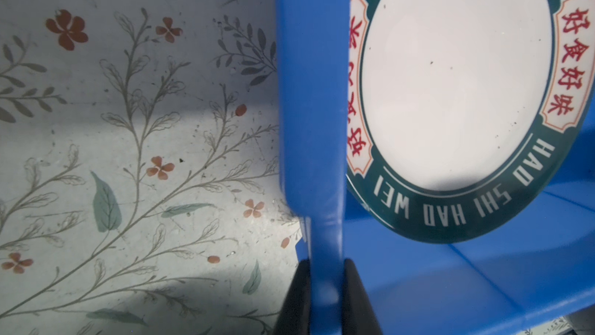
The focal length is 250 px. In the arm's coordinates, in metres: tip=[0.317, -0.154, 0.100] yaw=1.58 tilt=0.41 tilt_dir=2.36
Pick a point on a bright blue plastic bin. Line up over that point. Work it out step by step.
Bright blue plastic bin: at (590, 241)
Going straight down, the gripper lands at: (322, 275)
Offset right in the picture ~ 0.192 m
Offset up in the picture ~ -0.032 m (measured parallel to the ground, though from here the point appears above the landing spot)
Picture right, in the arm's axes = (cos(yaw), sin(yaw)) = (cos(1.58), sin(1.58)) = (-0.009, 1.000)
Picture up, in the arm's axes = (-sin(yaw), cos(yaw)) = (-1.000, -0.009)
Move = offset right * picture right + offset up * picture up = 0.192 * (-0.009, 1.000) + (-0.032) * (-1.000, -0.009) = (0.030, 0.192) m
Goal = tip + move = (0.317, -0.154) + (0.030, 0.192) = (0.347, 0.038) m
Length of the move = sqrt(0.030**2 + 0.192**2) = 0.194 m
Lined up before moving (within 0.02 m)? 0.194 >= 0.02, so no
